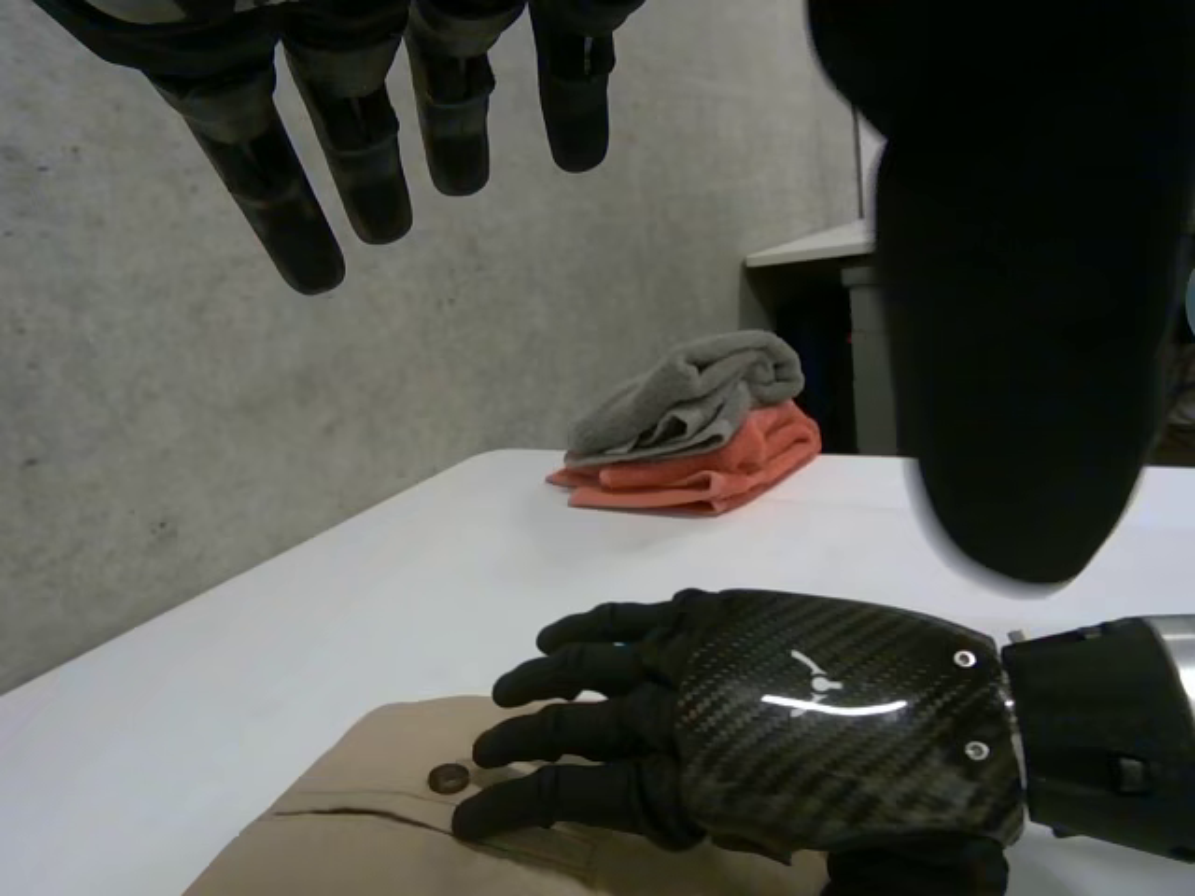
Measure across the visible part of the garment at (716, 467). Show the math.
Physical size ≈ 24.5 cm
Edges: (587, 507), (819, 436)
Size in pixels = √((819 − 587)² + (507 − 436)²) = 243 px
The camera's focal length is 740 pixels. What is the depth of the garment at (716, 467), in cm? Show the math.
Distance from the camera = focal length × physical size / size in pixels = 740 × 24.5 / 243 = 74.6 cm
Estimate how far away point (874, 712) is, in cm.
20.2
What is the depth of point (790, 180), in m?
2.011
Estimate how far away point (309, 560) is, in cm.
73.8
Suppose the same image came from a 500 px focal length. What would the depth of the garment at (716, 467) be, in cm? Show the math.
Distance from the camera = focal length × physical size / size in pixels = 500 × 24.5 / 243 = 50.4 cm
